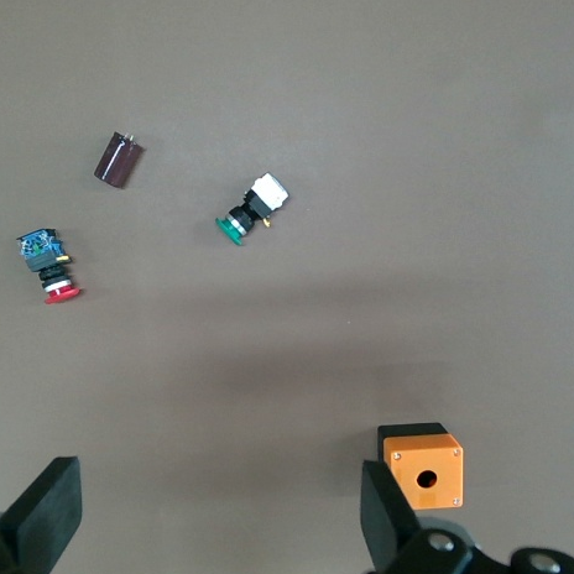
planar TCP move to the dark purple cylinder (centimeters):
12.5 to the left; 16.9 up
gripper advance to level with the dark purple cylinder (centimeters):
35.7
